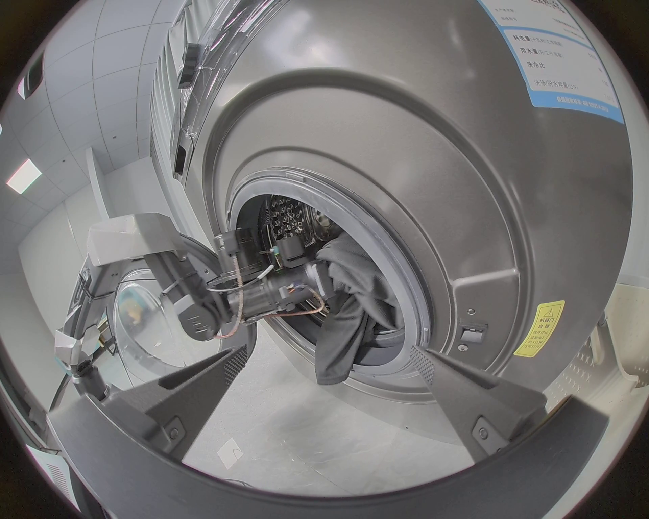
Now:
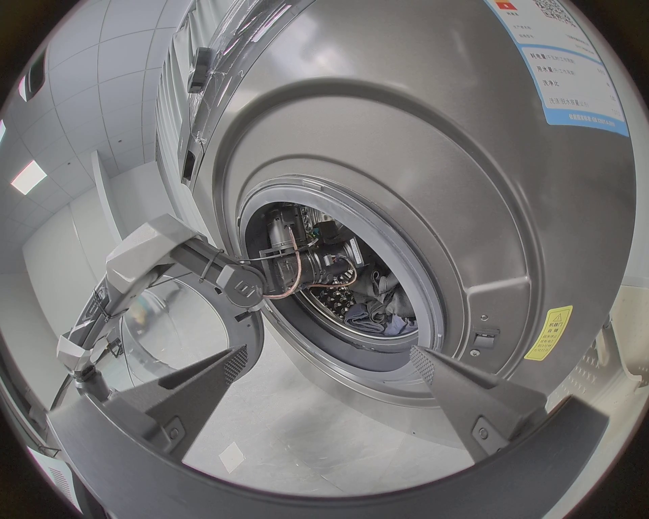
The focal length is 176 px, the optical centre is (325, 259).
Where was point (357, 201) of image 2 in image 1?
[339, 192]
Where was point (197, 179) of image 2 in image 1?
[189, 174]
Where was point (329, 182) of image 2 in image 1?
[315, 174]
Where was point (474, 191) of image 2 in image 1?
[456, 179]
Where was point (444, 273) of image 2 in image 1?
[428, 265]
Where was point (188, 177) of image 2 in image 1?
[179, 172]
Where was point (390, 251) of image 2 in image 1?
[373, 243]
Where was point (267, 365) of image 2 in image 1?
[262, 360]
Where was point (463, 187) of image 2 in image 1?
[444, 175]
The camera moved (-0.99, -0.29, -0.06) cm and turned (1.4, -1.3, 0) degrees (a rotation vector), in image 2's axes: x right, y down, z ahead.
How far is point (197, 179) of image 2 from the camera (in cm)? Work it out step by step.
Same point in image 1: (189, 174)
Lens distortion: too large to triangulate
Depth by eye ≈ 26.3 cm
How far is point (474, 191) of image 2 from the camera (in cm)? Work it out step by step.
Same point in image 1: (456, 179)
Lens distortion: too large to triangulate
Depth by eye ≈ 6.7 cm
